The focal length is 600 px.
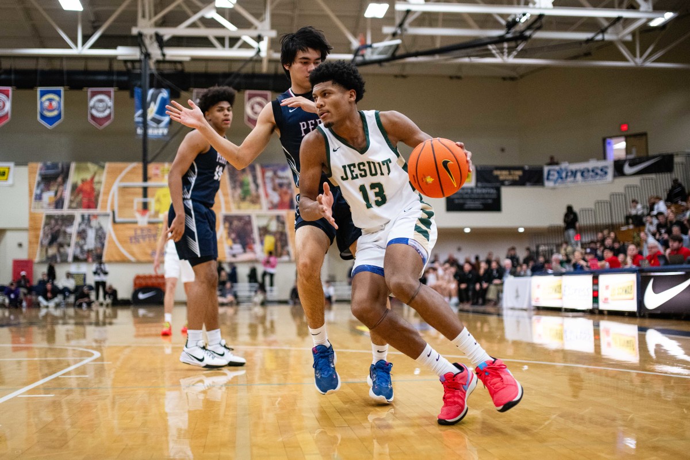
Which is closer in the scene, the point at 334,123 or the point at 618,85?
the point at 334,123

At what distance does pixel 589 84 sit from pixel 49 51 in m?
20.2

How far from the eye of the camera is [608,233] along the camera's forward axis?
53.8 feet

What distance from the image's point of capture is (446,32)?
1686 centimetres

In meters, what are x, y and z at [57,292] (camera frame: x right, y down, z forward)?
(-9.94, 2.15, 20.56)

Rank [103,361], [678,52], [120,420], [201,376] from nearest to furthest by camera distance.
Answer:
[120,420] < [201,376] < [103,361] < [678,52]

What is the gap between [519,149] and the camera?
1066 inches

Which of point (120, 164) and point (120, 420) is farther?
point (120, 164)

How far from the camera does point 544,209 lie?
23.1 m

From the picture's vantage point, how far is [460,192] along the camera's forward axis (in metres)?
23.0

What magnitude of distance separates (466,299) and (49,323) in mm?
11560

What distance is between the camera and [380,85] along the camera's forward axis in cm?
2645

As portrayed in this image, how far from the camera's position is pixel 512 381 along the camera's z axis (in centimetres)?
267

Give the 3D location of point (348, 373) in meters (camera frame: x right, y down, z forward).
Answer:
(0.03, 1.02, 4.25)

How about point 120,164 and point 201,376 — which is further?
point 120,164

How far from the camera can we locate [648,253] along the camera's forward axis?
11320mm

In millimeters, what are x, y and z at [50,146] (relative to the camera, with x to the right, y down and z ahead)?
(-11983, -3402, 24219)

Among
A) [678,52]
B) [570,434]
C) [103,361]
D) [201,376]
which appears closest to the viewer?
[570,434]

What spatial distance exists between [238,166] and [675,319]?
8.33 meters

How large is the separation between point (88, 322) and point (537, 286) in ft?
31.8

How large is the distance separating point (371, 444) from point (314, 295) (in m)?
1.22

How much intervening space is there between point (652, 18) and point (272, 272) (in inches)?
566

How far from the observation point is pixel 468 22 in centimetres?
1750
